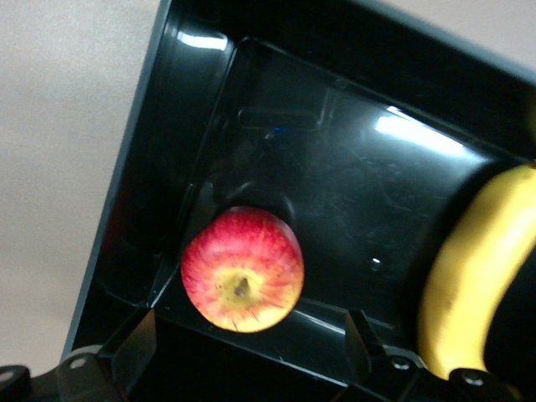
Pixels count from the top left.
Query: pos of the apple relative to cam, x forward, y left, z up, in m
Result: (0.178, 0.015, -0.038)
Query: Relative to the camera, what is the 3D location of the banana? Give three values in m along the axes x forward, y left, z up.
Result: (0.199, -0.130, -0.033)
